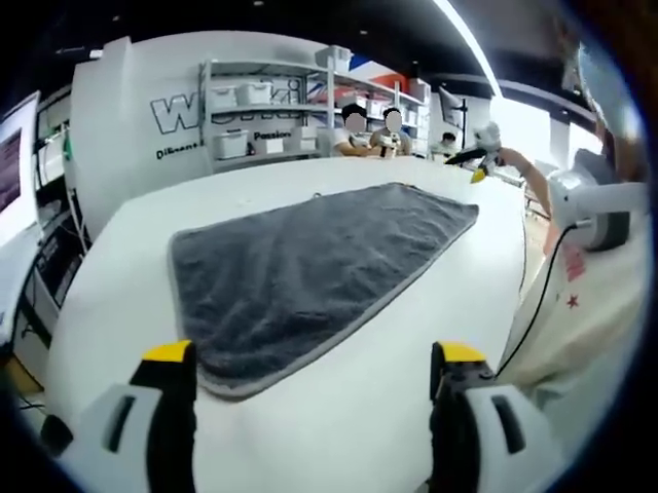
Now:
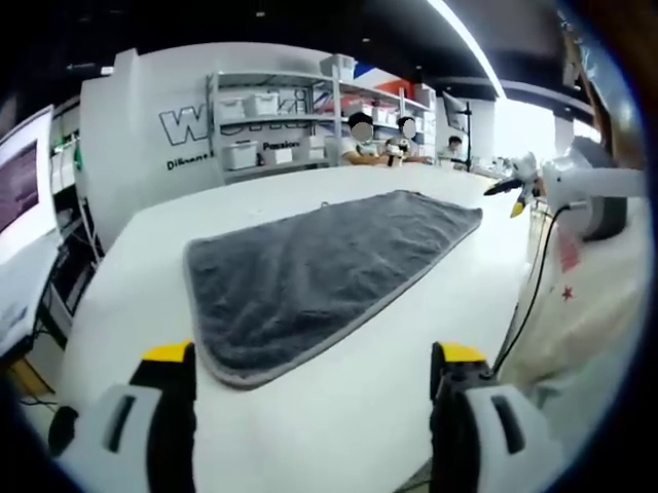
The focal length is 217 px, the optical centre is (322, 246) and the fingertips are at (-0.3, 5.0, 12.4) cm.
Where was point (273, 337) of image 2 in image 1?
[265, 342]
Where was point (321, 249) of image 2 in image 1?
[314, 242]
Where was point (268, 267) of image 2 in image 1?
[258, 262]
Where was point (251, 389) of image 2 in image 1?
[241, 400]
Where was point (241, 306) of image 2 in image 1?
[228, 305]
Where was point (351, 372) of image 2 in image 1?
[350, 380]
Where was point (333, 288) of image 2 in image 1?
[328, 285]
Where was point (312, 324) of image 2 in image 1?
[306, 326]
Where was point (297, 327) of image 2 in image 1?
[290, 330]
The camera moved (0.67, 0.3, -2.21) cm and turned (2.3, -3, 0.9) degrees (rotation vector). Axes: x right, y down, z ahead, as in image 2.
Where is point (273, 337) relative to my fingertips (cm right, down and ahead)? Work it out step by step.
Same point in image 1: (265, 342)
Lens distortion: too large to triangulate
Depth by eye: about 19.6 cm
Right of the camera: about -4.8 cm
Down from the camera: about 9.0 cm
Offset = (right, down, depth) - fingertips = (-4.8, 9.0, 19.6) - (-0.3, 5.0, 12.4) = (-4.5, 4.0, 7.2) cm
Between the fingers? no
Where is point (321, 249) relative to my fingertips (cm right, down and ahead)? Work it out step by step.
Same point in image 1: (314, 242)
Lens distortion: small
Corrected for the turn = (314, 242) rotated by (-2.3, 3, -0.9) degrees = (325, 251)
Parallax in x = 325 - 321 = 4 px, too small to triangulate
Depth by eye: about 35.2 cm
Right of the camera = (x - centre x) * depth / focal length = (321 - 322) * 35.2 / 217 = -0.2 cm
Down from the camera = (y - centre y) * depth / focal length = (249 - 246) * 35.2 / 217 = 0.5 cm
Offset = (right, down, depth) - fingertips = (-0.2, 0.5, 35.2) - (-0.3, 5.0, 12.4) = (0.1, -4.5, 22.8) cm
Between the fingers? no
